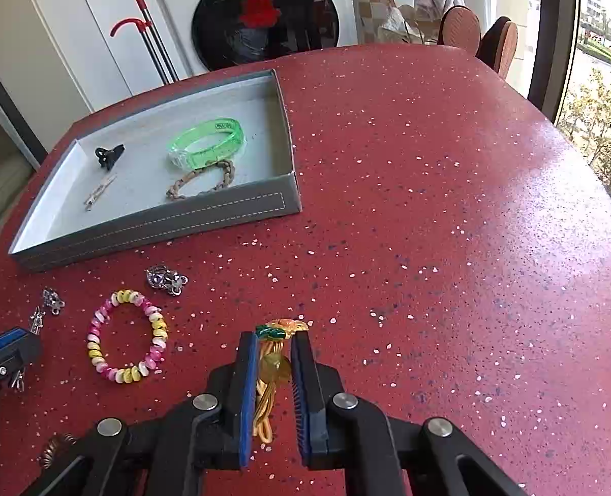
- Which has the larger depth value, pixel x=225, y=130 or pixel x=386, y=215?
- For pixel x=225, y=130 versus pixel x=386, y=215, the deeper object is pixel x=225, y=130.
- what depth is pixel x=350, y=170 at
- Pixel x=350, y=170 sits 247 mm from the camera.
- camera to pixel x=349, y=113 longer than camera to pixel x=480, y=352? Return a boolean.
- True
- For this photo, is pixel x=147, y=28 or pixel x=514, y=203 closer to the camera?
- Out of pixel x=147, y=28 and pixel x=514, y=203, closest to the camera is pixel x=514, y=203.
